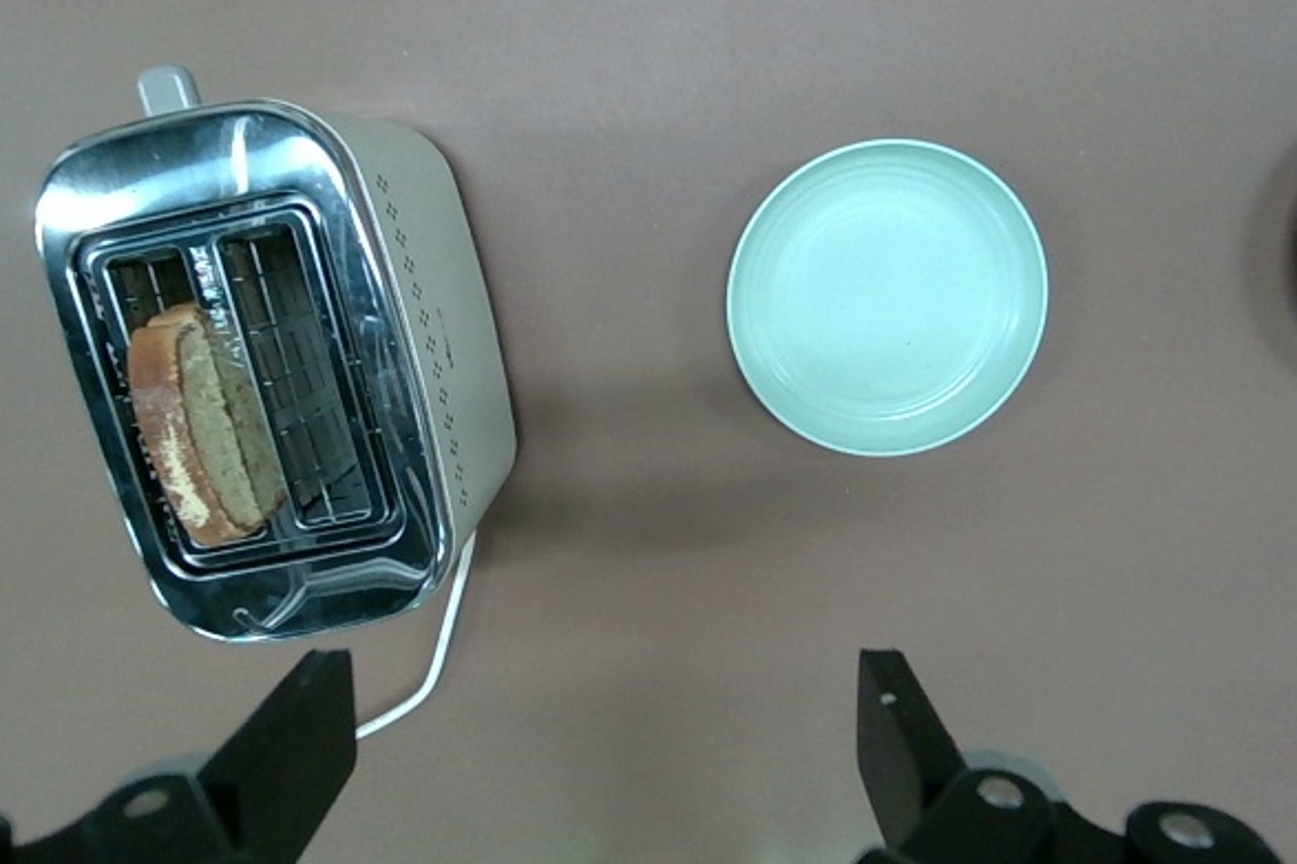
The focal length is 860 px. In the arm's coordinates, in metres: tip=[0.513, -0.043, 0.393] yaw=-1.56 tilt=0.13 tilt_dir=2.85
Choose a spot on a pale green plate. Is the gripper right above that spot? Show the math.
Pale green plate: at (889, 277)
Spot straight below the gripper: (671, 307)
Gap right in the picture ≈ 0.138 m
Gap up in the picture ≈ 0.019 m
Picture right, in the arm's axes = (cos(yaw), sin(yaw)) = (cos(-1.56), sin(-1.56)) = (0.011, -1.000)
Picture up, in the arm's axes = (-sin(yaw), cos(yaw)) = (1.000, 0.011)
Move = gap right × picture right + gap up × picture up = 0.138 × (0.011, -1.000) + 0.019 × (1.000, 0.011) = (0.021, -0.138) m
Target = tip + move = (0.513, -0.043) + (0.021, -0.138) = (0.534, -0.181) m
Length of the move = √(0.021² + (-0.138)²) = 0.140 m
Lined up (within 0.02 m)? 0.140 ≥ 0.02, so no
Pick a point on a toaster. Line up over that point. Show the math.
Toaster: at (314, 233)
Spot straight below the gripper: (671, 307)
Gap right in the picture ≈ -0.149 m
Gap up in the picture ≈ 0.067 m
Picture right, in the arm's axes = (cos(yaw), sin(yaw)) = (cos(-1.56), sin(-1.56)) = (0.011, -1.000)
Picture up, in the arm's axes = (-sin(yaw), cos(yaw)) = (1.000, 0.011)
Move = gap right × picture right + gap up × picture up = -0.149 × (0.011, -1.000) + 0.067 × (1.000, 0.011) = (0.065, 0.150) m
Target = tip + move = (0.513, -0.043) + (0.065, 0.150) = (0.578, 0.107) m
Length of the move = √(0.065² + 0.150²) = 0.163 m
Already lined up (within 0.02 m)? 0.163 ≥ 0.02, so no
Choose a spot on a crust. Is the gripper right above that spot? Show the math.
Crust: at (153, 361)
Spot straight below the gripper: (671, 307)
Gap right in the picture ≈ -0.206 m
Gap up in the picture ≈ 0.018 m (measured in the arm's xy plane; from this camera angle, the point appears below the landing spot)
Picture right, in the arm's axes = (cos(yaw), sin(yaw)) = (cos(-1.56), sin(-1.56)) = (0.011, -1.000)
Picture up, in the arm's axes = (-sin(yaw), cos(yaw)) = (1.000, 0.011)
Move = gap right × picture right + gap up × picture up = -0.206 × (0.011, -1.000) + 0.018 × (1.000, 0.011) = (0.016, 0.206) m
Target = tip + move = (0.513, -0.043) + (0.016, 0.206) = (0.529, 0.163) m
Length of the move = √(0.016² + 0.206²) = 0.207 m
Lined up (within 0.02 m)? 0.207 ≥ 0.02, so no
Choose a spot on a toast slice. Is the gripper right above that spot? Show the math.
Toast slice: at (202, 423)
Spot straight below the gripper: (671, 307)
Gap right in the picture ≈ -0.191 m
Gap up in the picture ≈ -0.010 m
Picture right, in the arm's axes = (cos(yaw), sin(yaw)) = (cos(-1.56), sin(-1.56)) = (0.011, -1.000)
Picture up, in the arm's axes = (-sin(yaw), cos(yaw)) = (1.000, 0.011)
Move = gap right × picture right + gap up × picture up = -0.191 × (0.011, -1.000) + (-0.010) × (1.000, 0.011) = (-0.012, 0.191) m
Target = tip + move = (0.513, -0.043) + (-0.012, 0.191) = (0.501, 0.148) m
Length of the move = √((-0.012)² + 0.191²) = 0.191 m
Lined up (within 0.02 m)? 0.191 ≥ 0.02, so no
